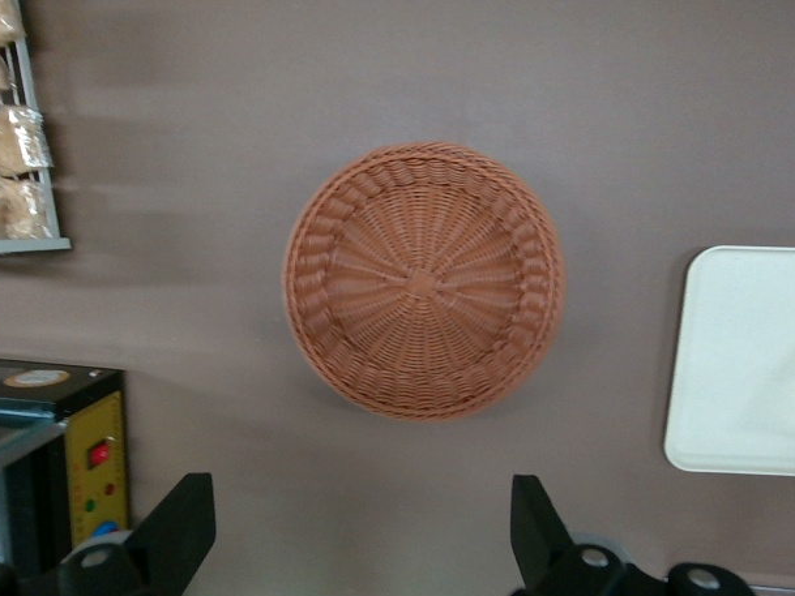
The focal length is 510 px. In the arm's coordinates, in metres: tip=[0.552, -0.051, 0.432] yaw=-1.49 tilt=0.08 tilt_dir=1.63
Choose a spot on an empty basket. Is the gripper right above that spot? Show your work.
Empty basket: pixel (426, 279)
Spot straight below the gripper: (419, 305)
Error right in the picture ≈ 0.007 m
Error up in the picture ≈ 0.029 m
Picture right, in the arm's axes = (cos(yaw), sin(yaw)) = (cos(-1.49), sin(-1.49)) = (0.081, -0.997)
Picture up, in the arm's axes = (-sin(yaw), cos(yaw)) = (0.997, 0.081)
Move = error right × picture right + error up × picture up = 0.007 × (0.081, -0.997) + 0.029 × (0.997, 0.081) = (0.029, -0.005) m
Goal = tip + move = (0.552, -0.051) + (0.029, -0.005) = (0.581, -0.056) m
Length of the move = √(0.029² + (-0.005)²) = 0.029 m
Lined up (within 0.02 m)? 0.029 ≥ 0.02, so no
